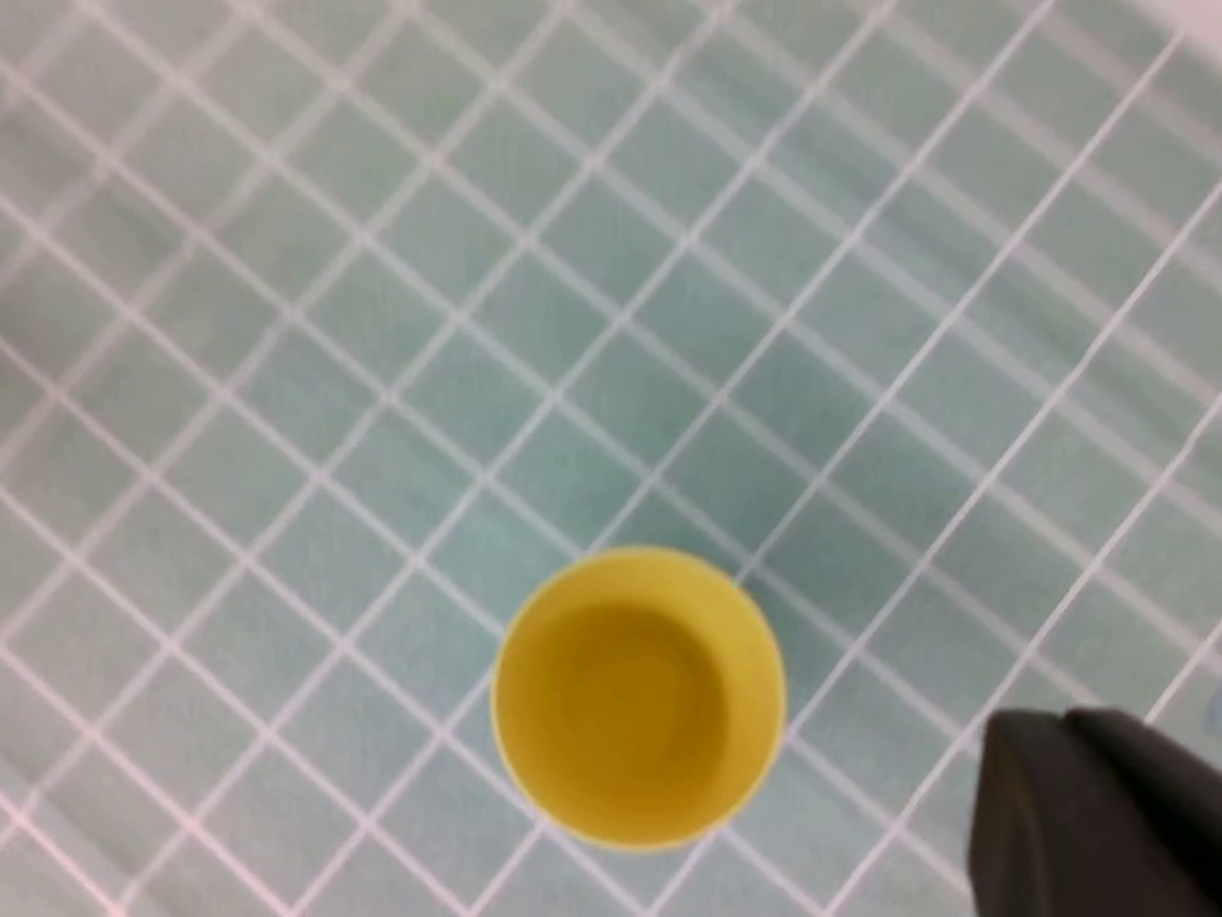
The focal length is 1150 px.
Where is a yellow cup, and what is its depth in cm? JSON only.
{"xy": [638, 682], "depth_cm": 39.6}
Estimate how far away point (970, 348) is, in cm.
45.1
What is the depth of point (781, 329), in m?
0.45
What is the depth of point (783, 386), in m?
0.45
